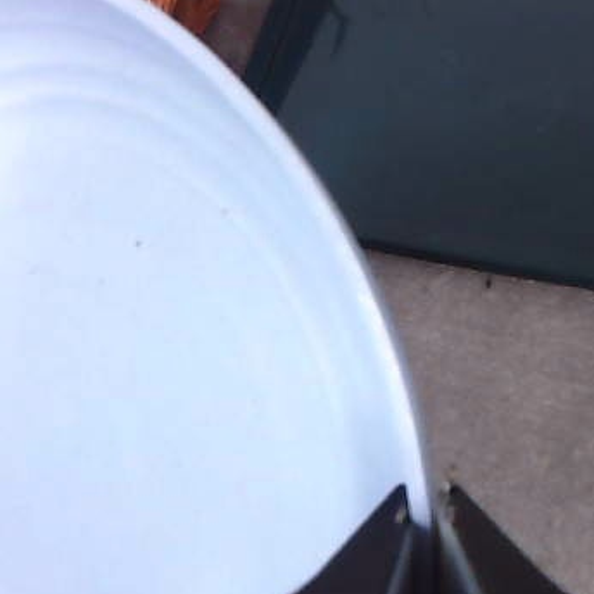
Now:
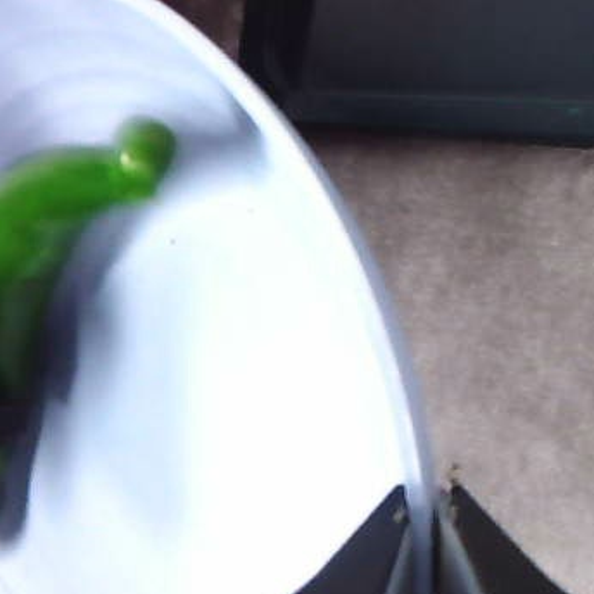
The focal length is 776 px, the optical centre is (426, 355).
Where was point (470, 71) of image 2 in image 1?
[371, 205]
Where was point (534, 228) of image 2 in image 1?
[399, 307]
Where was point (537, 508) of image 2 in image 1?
hidden
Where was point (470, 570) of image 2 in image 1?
on the gripper
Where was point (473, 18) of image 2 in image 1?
[378, 174]
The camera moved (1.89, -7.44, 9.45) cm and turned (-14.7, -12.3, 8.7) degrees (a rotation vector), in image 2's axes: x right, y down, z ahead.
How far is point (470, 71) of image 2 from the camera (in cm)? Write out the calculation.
Same point in image 1: (371, 205)
Lens distortion: small
Without the rotation = (371, 205) rotated by (14.7, 12.3, -8.7) degrees = (501, -21)
Shift in y = -21 - 71 = -92 px
Pixels from centre = -21 - 355 = -376 px
Depth = (focal length · move down - pixels from centre · move ahead) / shift = (776 · (-7.44) - (-376) · 9.45) / (-92) = (-5773.44 - (-3553.2)) / (-92) = -2220.24 / (-92) = 24.1 cm
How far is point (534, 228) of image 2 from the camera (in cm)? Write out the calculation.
Same point in image 1: (399, 307)
Lens distortion: small
Without the rotation = (399, 307) rotated by (14.7, 12.3, -8.7) degrees = (547, 89)
Shift in y = 89 - 228 = -139 px
Pixels from centre = 89 - 355 = -266 px
Depth = (focal length · move down - pixels from centre · move ahead) / shift = (776 · (-7.44) - (-266) · 9.45) / (-139) = (-5773.44 - (-2513.7)) / (-139) = -3259.74 / (-139) = 23.5 cm
